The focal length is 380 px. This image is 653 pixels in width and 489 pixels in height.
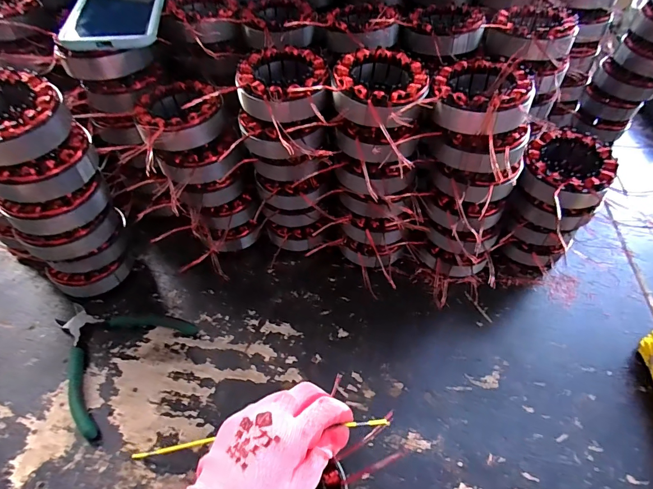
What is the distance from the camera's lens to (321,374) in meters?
0.392

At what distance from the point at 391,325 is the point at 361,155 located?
0.643 ft

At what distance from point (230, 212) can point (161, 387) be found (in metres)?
0.201

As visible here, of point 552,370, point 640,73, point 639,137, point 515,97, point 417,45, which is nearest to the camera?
point 515,97

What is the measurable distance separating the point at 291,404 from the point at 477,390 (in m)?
0.204

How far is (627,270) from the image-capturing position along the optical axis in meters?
0.471

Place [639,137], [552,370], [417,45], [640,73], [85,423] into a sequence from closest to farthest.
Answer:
[85,423] → [552,370] → [417,45] → [640,73] → [639,137]

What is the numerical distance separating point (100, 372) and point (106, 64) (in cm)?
31.1

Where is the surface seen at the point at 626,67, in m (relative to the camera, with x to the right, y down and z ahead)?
(0.429, -0.254, 0.541)

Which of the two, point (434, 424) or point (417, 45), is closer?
point (434, 424)

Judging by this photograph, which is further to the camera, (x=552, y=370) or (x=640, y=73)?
(x=640, y=73)

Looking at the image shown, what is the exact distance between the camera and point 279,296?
455 mm

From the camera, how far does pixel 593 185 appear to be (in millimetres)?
361

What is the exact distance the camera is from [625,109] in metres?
0.575

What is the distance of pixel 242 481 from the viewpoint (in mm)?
253

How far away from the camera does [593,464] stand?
343mm

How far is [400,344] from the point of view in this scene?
1.358ft

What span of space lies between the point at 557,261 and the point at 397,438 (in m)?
0.292

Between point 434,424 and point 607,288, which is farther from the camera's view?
point 607,288

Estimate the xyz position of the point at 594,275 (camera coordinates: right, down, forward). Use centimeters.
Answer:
(33.1, 3.8, 46.8)

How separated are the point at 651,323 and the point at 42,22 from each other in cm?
76.5

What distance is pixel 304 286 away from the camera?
1.519 feet

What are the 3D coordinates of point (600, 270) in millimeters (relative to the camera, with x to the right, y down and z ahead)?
(342, 33, 472)
